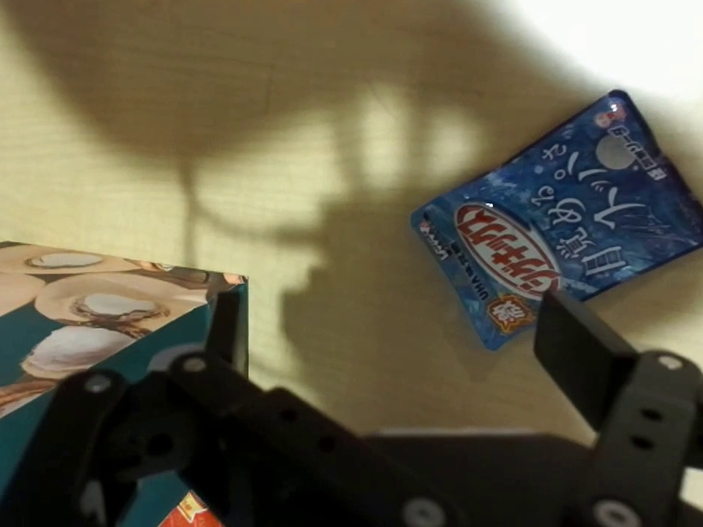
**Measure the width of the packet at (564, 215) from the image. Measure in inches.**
approximately 3.2 in

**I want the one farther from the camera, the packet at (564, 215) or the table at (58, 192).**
the table

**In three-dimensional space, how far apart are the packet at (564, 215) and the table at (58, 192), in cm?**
approximately 33.5 cm

